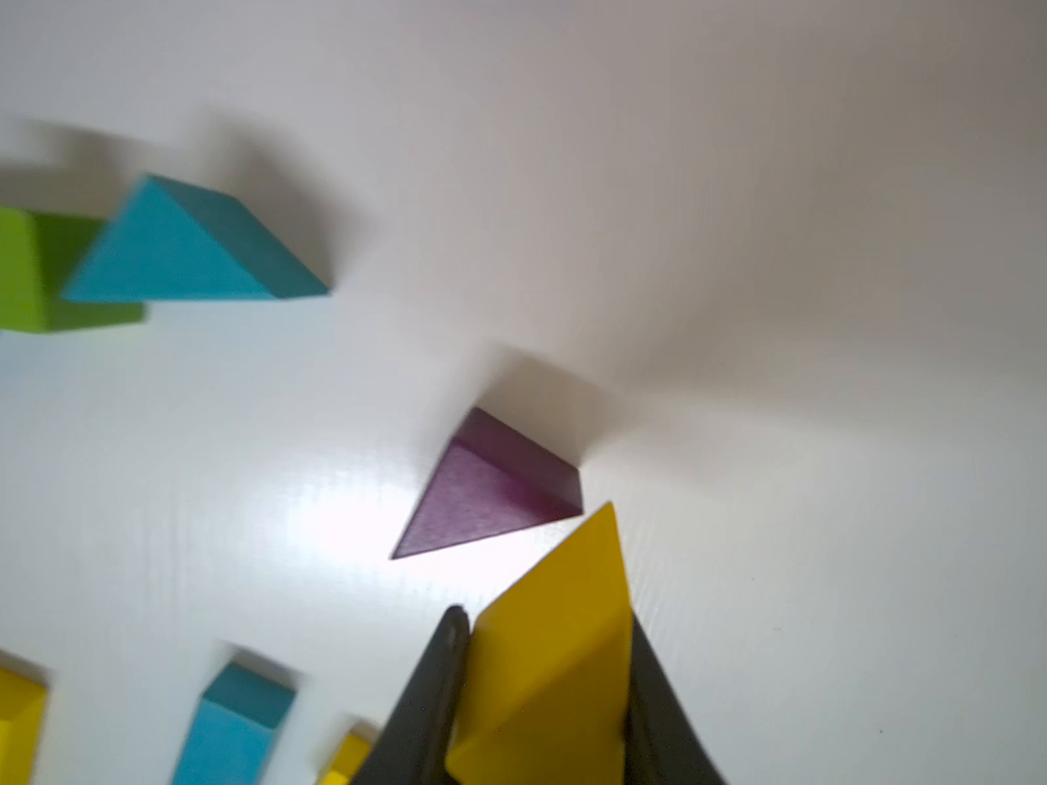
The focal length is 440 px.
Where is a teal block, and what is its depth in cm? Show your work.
Location: (185, 243)
Opposite edges: (192, 185), (195, 300)
Apparent size = √((195 − 192)² + (300 − 185)²) = 115 px
True size ≈ 2.8 cm
Distance = focal length × true size / apparent size = 440 × 2.8 / 115 = 10.7 cm
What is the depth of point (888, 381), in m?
0.14
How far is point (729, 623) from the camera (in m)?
0.16
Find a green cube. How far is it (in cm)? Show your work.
Location: (10, 284)
Opposite edges: (21, 330), (38, 213)
Apparent size = √((38 − 21)² + (330 − 213)²) = 118 px
True size ≈ 2.8 cm
Distance = focal length × true size / apparent size = 440 × 2.8 / 118 = 10.4 cm
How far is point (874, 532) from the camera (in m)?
0.15
